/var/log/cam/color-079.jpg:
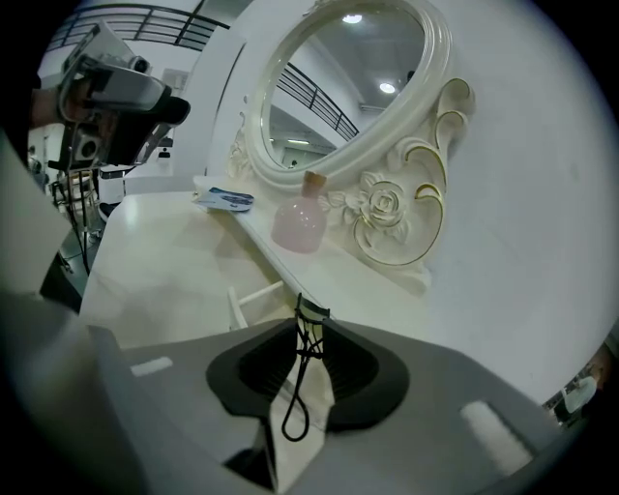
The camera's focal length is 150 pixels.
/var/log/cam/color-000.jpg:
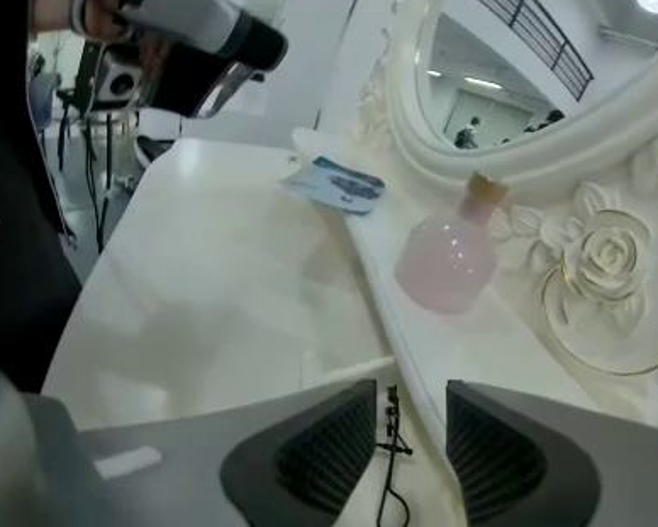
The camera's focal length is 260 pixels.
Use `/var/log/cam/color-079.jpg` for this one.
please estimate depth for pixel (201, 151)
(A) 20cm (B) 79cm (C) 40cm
(B)
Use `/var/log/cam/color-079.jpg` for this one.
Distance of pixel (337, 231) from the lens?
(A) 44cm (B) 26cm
(B)
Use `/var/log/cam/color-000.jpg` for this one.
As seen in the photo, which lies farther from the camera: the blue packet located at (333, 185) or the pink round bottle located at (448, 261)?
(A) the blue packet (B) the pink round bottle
(A)
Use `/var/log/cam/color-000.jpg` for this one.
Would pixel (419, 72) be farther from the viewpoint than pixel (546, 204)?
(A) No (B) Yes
(B)
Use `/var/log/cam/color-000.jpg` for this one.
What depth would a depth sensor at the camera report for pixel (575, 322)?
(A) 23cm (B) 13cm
(B)
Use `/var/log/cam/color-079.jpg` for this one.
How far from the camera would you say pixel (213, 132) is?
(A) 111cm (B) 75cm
(B)
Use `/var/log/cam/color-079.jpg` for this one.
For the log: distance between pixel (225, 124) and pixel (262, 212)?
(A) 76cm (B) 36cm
(A)
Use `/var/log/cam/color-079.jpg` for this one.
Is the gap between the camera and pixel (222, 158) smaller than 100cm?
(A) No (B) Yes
(B)
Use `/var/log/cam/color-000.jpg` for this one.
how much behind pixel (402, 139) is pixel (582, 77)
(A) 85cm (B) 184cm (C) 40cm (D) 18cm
(B)
